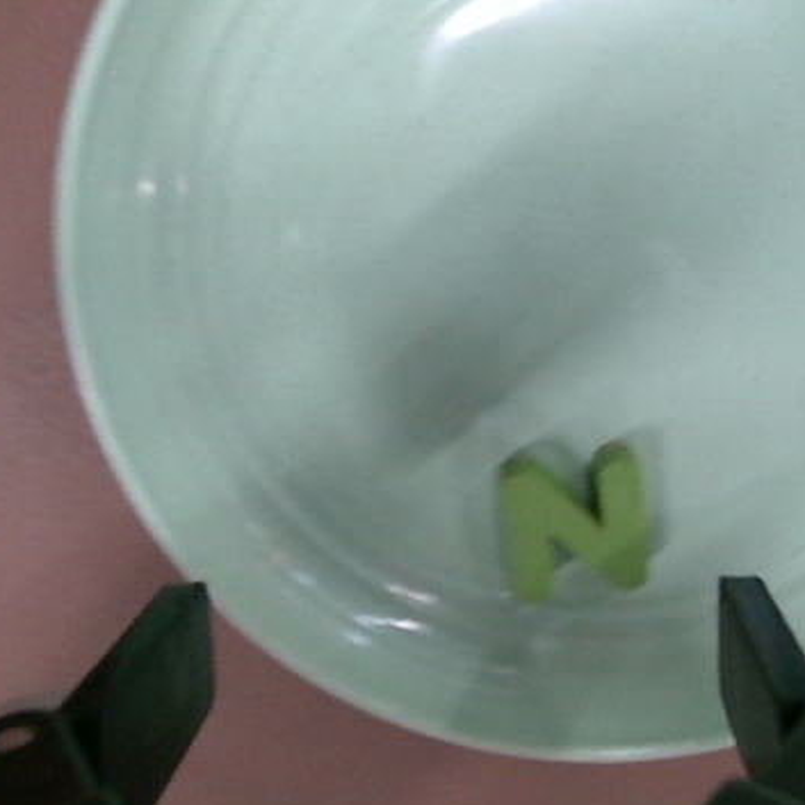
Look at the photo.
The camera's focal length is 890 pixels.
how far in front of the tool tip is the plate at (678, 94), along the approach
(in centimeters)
1.6 centimeters.
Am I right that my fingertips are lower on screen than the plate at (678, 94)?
Yes.
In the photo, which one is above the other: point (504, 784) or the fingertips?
The fingertips.
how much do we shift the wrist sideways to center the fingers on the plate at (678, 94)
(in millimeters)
Right 41 millimeters.
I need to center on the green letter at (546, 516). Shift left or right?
Right.
